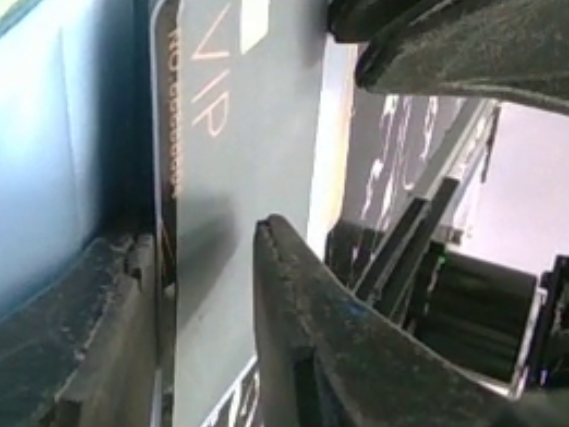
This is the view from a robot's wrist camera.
depth separation the point at (378, 369) to the point at (190, 273) - 59 millimeters
depth of the point at (461, 282) - 506 millimeters
camera proximity the point at (393, 70) vs the point at (530, 330) - the point at (393, 70)
range to the point at (153, 140) - 132 millimeters
direct distance the point at (378, 369)–the point at (125, 129) - 58 millimeters
range to the point at (125, 129) - 129 millimeters
